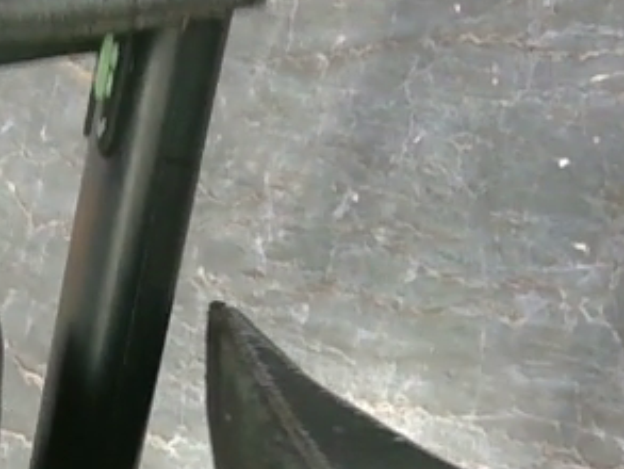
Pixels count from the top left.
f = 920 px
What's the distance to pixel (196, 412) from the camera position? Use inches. Roughly 12.7 inches from the viewpoint.
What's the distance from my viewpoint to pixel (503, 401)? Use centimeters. About 29.0 centimeters from the camera.
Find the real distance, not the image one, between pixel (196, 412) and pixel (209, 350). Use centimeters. Somewhere around 19.4 centimeters.
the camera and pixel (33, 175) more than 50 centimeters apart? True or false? False.
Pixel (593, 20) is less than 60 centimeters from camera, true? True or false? True.
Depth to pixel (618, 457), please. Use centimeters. That's 27.8 centimeters.
